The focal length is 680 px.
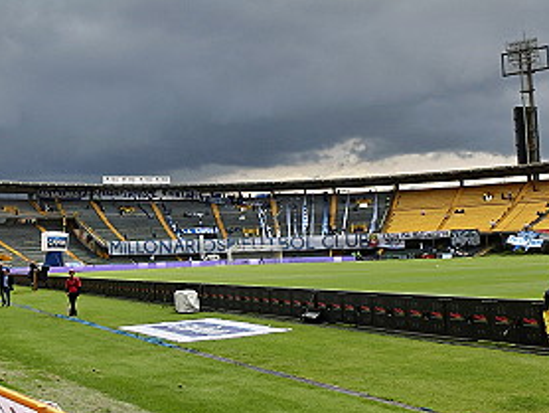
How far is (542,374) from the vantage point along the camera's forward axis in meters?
11.8

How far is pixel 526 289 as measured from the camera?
26685 mm

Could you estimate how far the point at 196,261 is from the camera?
75.6 meters

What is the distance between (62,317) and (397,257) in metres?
61.6

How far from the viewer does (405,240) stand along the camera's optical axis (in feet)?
273

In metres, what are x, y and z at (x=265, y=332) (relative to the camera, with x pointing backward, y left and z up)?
(-16.98, 0.28, -3.13)

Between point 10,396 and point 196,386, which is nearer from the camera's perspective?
point 10,396

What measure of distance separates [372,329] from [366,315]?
39 cm

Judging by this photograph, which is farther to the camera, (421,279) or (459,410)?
(421,279)

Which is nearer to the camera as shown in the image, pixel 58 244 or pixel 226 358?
pixel 226 358

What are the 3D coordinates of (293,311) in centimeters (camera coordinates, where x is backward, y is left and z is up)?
(-1994, -47, -303)

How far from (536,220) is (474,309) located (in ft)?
235

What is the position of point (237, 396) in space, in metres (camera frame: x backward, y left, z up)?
(-9.66, 0.55, -2.68)

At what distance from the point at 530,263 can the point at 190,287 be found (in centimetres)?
3149

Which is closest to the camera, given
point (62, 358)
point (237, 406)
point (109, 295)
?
point (237, 406)

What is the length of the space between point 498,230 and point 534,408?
249 ft

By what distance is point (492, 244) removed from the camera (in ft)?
270

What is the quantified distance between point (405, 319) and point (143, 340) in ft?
20.7

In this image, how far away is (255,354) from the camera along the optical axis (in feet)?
44.7

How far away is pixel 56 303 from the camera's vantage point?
26332 millimetres

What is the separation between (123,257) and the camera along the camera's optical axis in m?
76.8

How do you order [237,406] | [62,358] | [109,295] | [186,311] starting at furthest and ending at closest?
[109,295] → [186,311] → [62,358] → [237,406]

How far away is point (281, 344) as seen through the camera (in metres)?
15.0
